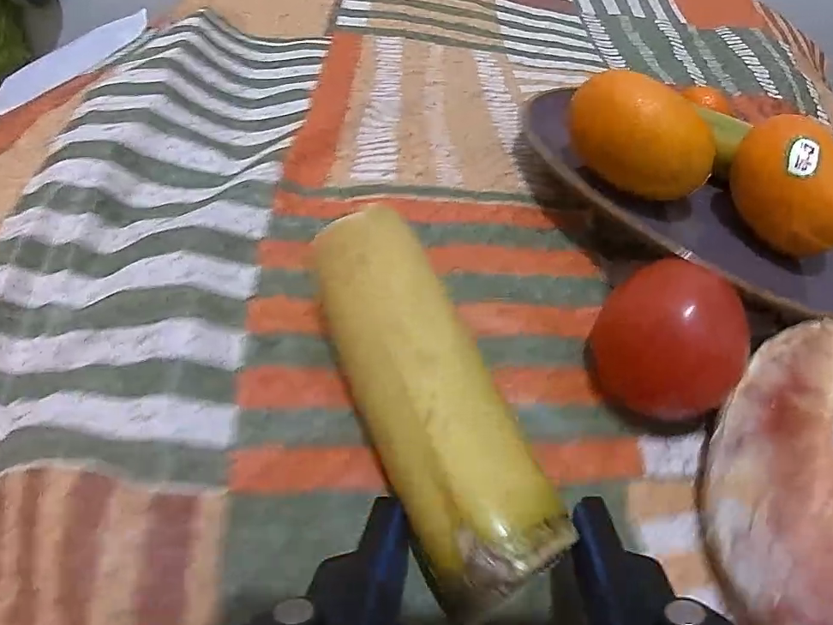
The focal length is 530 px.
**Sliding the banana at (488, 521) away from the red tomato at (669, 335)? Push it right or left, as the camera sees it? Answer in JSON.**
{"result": "left"}

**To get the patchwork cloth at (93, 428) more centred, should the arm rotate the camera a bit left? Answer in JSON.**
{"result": "yes"}

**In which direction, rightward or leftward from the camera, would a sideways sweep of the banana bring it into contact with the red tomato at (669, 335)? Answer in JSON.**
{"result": "rightward"}

